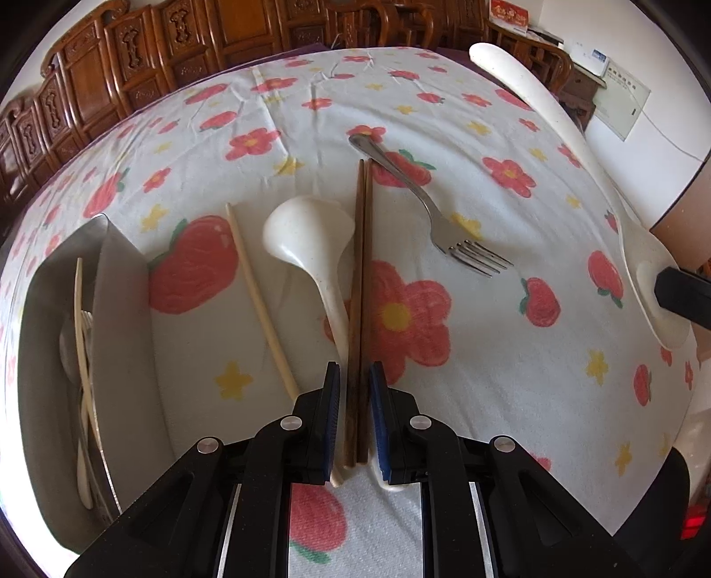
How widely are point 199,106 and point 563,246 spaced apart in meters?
0.484

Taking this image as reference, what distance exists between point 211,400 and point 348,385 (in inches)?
2.91

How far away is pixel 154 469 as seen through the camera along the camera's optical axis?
3.36 inches

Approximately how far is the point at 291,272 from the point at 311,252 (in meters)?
0.026

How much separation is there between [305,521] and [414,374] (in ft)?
0.307

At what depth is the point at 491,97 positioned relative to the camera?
0.289 meters

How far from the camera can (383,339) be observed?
0.455 feet

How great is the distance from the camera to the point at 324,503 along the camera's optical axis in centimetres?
10.4

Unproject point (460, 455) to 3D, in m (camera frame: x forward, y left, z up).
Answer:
(0.063, -0.029, -0.042)

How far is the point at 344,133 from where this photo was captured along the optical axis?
21.8 centimetres

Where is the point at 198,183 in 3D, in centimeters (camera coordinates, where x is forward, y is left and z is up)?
(19.4, 13.7, 10.4)

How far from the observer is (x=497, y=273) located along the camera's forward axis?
0.511 ft

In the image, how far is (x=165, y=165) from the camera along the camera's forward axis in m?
0.214

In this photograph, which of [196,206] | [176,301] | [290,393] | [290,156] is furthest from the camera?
[290,156]

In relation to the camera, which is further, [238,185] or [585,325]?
[238,185]

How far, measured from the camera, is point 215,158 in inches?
8.23

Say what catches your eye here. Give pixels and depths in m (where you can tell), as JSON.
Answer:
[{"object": "ladle", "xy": [311, 240], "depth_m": 0.137}, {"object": "steel bin", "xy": [120, 356]}, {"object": "brown chopsticks", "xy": [361, 285], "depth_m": 0.150}]

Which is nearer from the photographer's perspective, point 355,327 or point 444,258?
point 355,327
